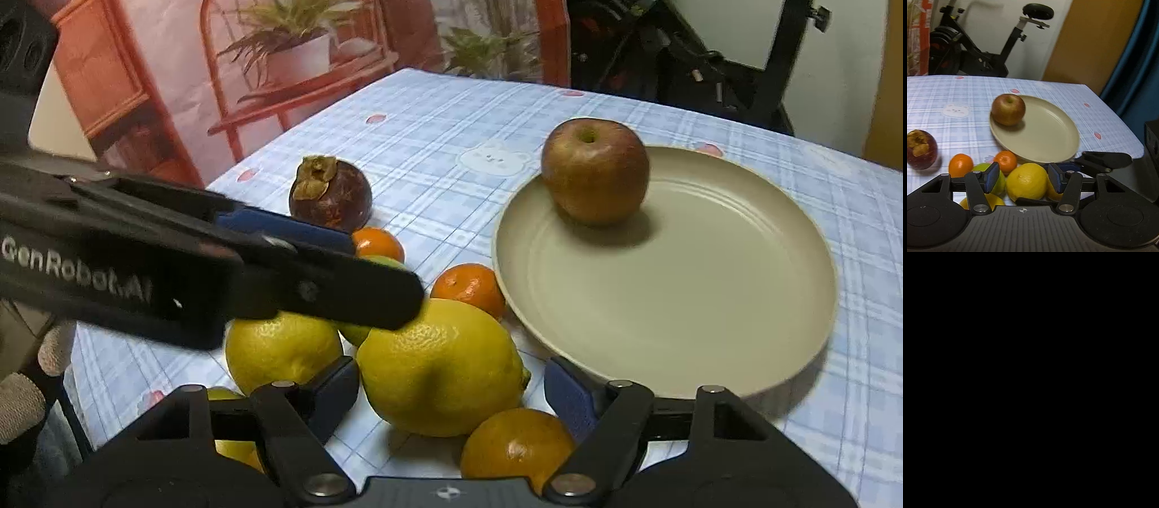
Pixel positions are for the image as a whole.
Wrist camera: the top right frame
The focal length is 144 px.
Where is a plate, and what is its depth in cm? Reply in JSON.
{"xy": [1055, 139], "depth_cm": 29.8}
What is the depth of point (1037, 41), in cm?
105.9
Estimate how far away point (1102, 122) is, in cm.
43.2
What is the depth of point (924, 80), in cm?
33.4
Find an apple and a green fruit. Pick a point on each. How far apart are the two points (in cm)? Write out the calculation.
Apple: pixel (1008, 109), depth ≈ 25.0 cm
Green fruit: pixel (1001, 184), depth ≈ 16.9 cm
Gap across the image ≈ 10.4 cm
Depth gap = 25.0 - 16.9 = 8.1 cm
Straight-line distance = √(gap across the image² + depth gap²) = √(10.4² + 8.1²) = 13.2 cm
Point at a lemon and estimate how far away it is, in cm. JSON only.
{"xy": [1027, 184], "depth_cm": 16.4}
